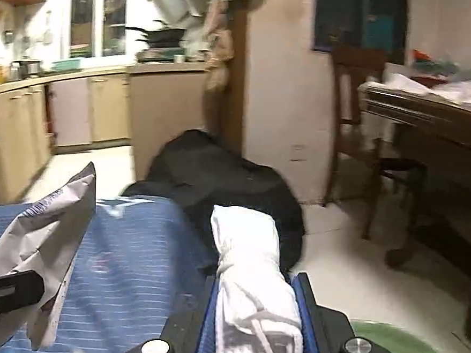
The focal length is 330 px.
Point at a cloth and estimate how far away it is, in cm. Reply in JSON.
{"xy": [259, 328], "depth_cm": 9.2}
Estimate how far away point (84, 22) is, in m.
2.772
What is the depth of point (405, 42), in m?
1.813
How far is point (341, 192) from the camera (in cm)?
191.9
